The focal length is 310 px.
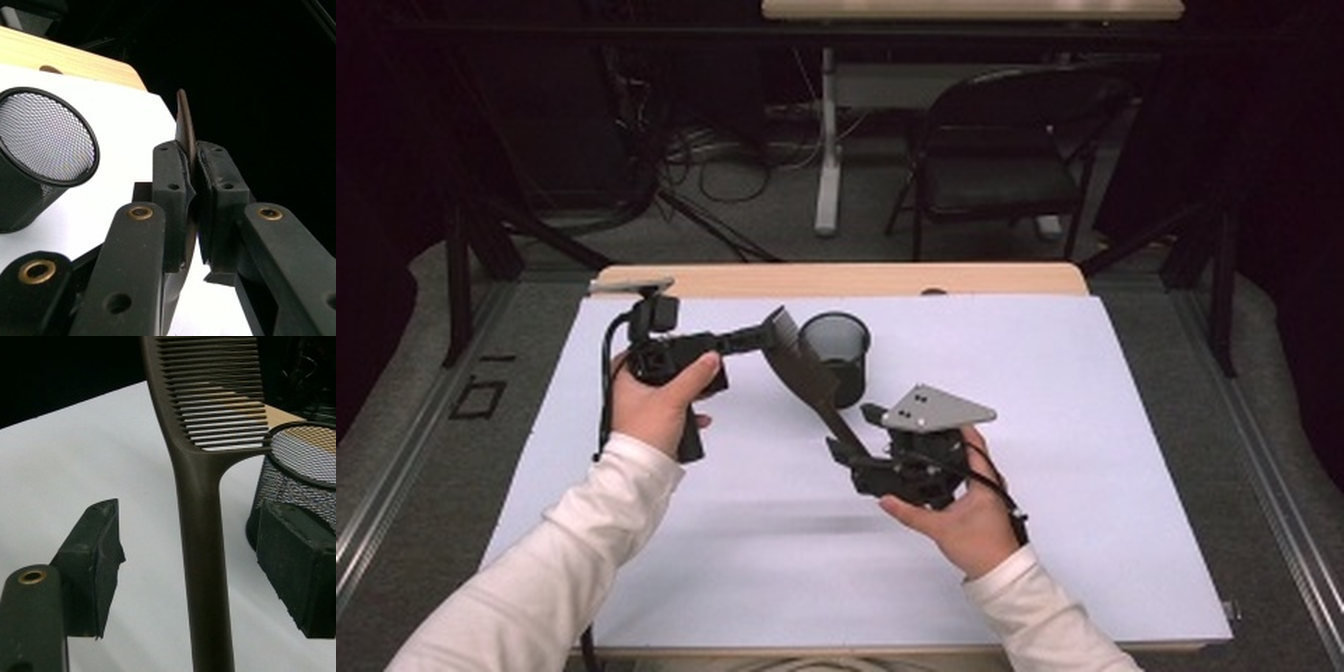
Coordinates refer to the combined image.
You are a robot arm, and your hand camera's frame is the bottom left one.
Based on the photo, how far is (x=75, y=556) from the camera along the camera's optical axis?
0.073 m

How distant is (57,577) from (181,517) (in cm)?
7.5

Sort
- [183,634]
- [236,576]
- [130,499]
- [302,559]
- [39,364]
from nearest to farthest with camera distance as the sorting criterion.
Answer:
[302,559] → [183,634] → [236,576] → [130,499] → [39,364]

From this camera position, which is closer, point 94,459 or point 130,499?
point 130,499

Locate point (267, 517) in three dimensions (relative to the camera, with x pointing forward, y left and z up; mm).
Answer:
(92, -30, -4)

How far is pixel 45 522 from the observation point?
30.4cm

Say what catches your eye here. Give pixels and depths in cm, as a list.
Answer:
- handle [203,567]: 13.0 cm

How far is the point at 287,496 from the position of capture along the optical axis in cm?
22.0

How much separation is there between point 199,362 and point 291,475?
10.8cm

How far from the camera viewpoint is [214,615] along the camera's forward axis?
12.6 centimetres

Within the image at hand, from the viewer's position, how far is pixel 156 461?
0.382 m

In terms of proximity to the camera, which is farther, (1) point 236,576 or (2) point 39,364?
(2) point 39,364

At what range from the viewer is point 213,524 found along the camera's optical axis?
5.18 inches

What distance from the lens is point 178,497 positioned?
135mm

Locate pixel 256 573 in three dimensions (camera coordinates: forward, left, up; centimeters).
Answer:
(26.2, -7.6, -6.0)

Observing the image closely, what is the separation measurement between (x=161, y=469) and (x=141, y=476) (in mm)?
26

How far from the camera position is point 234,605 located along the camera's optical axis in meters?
0.240
